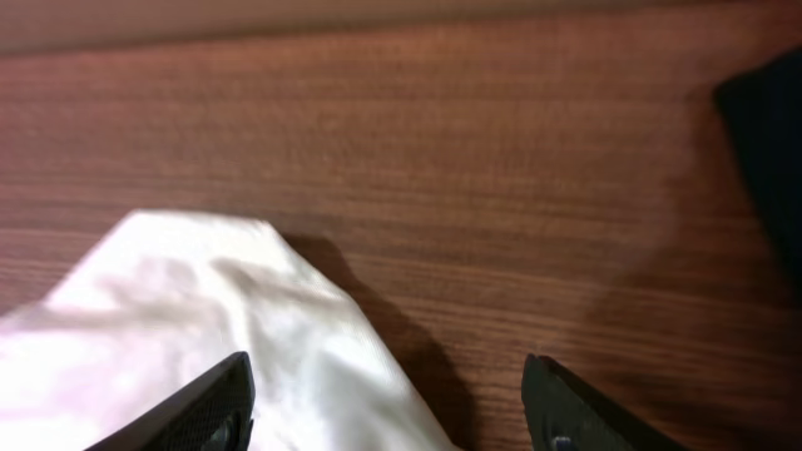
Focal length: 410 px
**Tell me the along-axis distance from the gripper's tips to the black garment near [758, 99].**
5.8 cm

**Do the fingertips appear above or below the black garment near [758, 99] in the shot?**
below

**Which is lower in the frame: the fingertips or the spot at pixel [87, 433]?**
the spot at pixel [87, 433]

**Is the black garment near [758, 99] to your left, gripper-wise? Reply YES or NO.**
NO

